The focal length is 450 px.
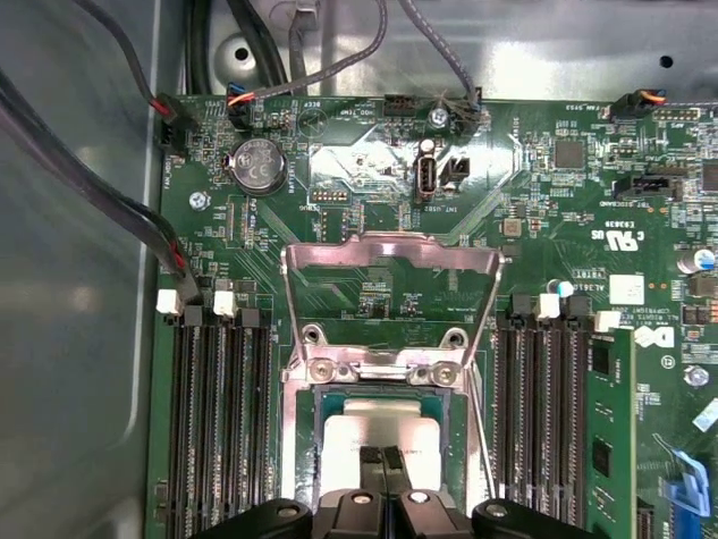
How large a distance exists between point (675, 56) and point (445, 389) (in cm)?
17.4

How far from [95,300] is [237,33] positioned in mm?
132

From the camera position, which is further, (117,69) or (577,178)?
(577,178)

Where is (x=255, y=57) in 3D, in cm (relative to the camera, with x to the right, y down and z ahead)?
(-4.5, -9.2, 19.5)

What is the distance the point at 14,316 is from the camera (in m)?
0.11

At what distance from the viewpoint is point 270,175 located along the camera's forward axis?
17.2 cm

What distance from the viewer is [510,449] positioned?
16.7 cm

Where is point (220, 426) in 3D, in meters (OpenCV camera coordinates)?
(-0.053, 0.060, 0.171)

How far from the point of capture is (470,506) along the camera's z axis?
0.17 meters

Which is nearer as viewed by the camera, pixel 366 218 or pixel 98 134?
pixel 98 134

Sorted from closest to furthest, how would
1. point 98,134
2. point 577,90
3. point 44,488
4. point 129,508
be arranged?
point 44,488 < point 98,134 < point 129,508 < point 577,90

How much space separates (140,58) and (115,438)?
0.14 metres

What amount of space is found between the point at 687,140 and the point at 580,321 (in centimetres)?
8.8

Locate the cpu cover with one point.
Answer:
[388,255]

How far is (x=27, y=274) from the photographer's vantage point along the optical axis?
114 mm

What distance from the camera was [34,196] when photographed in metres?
0.12

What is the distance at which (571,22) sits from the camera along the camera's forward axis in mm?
195

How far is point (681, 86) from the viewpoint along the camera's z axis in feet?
0.63
